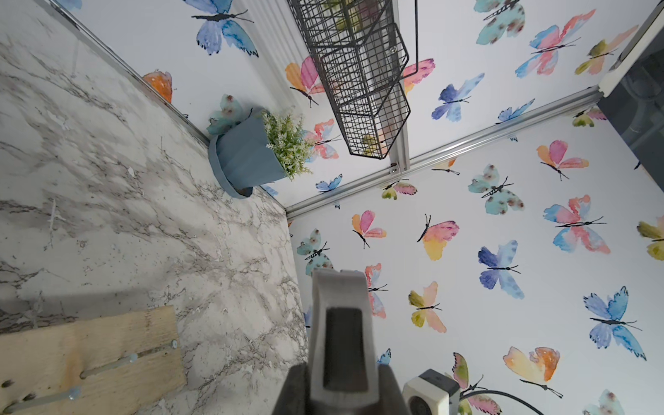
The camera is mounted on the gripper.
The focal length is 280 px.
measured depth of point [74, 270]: 25.9 centimetres
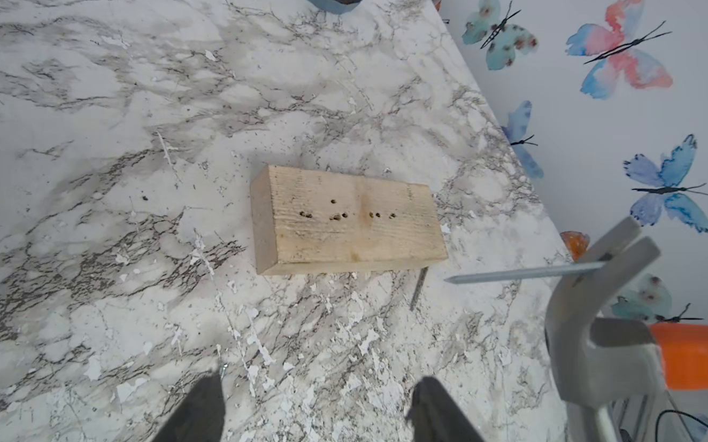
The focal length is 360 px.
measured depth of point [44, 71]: 23.5 centimetres
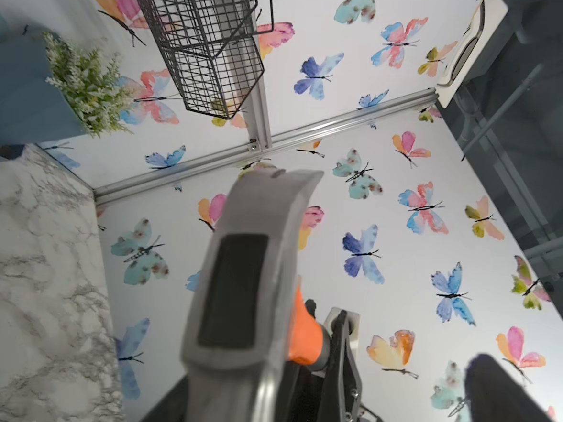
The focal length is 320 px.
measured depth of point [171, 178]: 85.2 centimetres
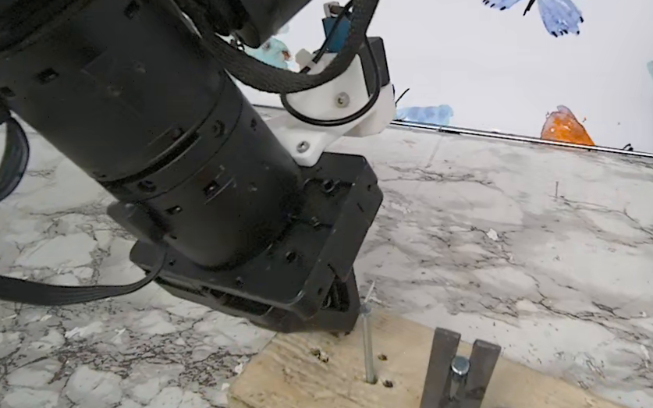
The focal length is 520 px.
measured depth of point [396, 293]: 37.4 centimetres
